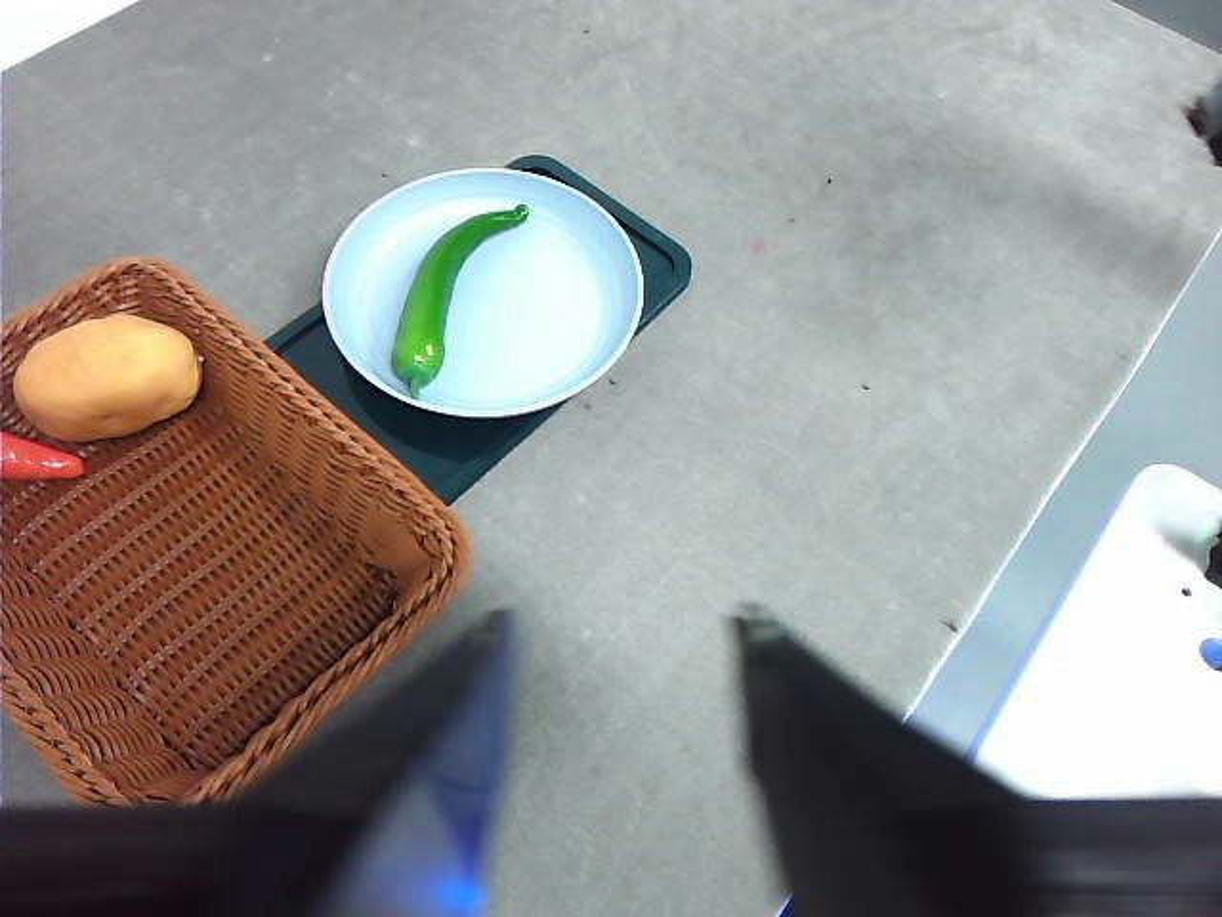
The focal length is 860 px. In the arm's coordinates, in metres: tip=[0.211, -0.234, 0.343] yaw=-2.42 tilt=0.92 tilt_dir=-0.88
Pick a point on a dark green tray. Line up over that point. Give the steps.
Dark green tray: pixel (447, 449)
Where the gripper would land: (601, 892)
Offset right in the picture ≈ -0.095 m
Offset up in the picture ≈ 0.238 m
Picture right, in the arm's axes = (cos(yaw), sin(yaw)) = (cos(-2.42), sin(-2.42)) = (-0.751, -0.661)
Picture up, in the arm's axes = (-sin(yaw), cos(yaw)) = (0.661, -0.751)
Move = offset right · picture right + offset up · picture up = -0.095 · (-0.751, -0.661) + 0.238 · (0.661, -0.751) = (0.229, -0.116) m
Goal = tip + move = (0.211, -0.234) + (0.229, -0.116) = (0.440, -0.350) m
Distance to move = √(0.229² + (-0.116)²) = 0.257 m
Lined up already (within 0.02 m)? 0.257 ≥ 0.02, so no
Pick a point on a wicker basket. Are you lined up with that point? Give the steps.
Wicker basket: pixel (205, 591)
Where the gripper would land: (601, 892)
Offset right in the picture ≈ -0.211 m
Offset up in the picture ≈ 0.142 m
Picture right, in the arm's axes = (cos(yaw), sin(yaw)) = (cos(-2.42), sin(-2.42)) = (-0.751, -0.661)
Picture up, in the arm's axes = (-sin(yaw), cos(yaw)) = (0.661, -0.751)
Move = offset right · picture right + offset up · picture up = -0.211 · (-0.751, -0.661) + 0.142 · (0.661, -0.751) = (0.252, 0.033) m
Goal = tip + move = (0.211, -0.234) + (0.252, 0.033) = (0.463, -0.201) m
Distance to move = √(0.252² + 0.033²) = 0.254 m
Lined up (within 0.02 m)? 0.254 ≥ 0.02, so no
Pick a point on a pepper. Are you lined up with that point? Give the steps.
Pepper: pixel (417, 352)
Where the gripper would land: (601, 892)
Offset right in the picture ≈ -0.114 m
Offset up in the picture ≈ 0.288 m
Picture right, in the arm's axes = (cos(yaw), sin(yaw)) = (cos(-2.42), sin(-2.42)) = (-0.751, -0.661)
Picture up, in the arm's axes = (-sin(yaw), cos(yaw)) = (0.661, -0.751)
Move = offset right · picture right + offset up · picture up = -0.114 · (-0.751, -0.661) + 0.288 · (0.661, -0.751) = (0.276, -0.141) m
Goal = tip + move = (0.211, -0.234) + (0.276, -0.141) = (0.487, -0.375) m
Distance to move = √(0.276² + (-0.141)²) = 0.310 m
Lined up (within 0.02 m)? 0.310 ≥ 0.02, so no
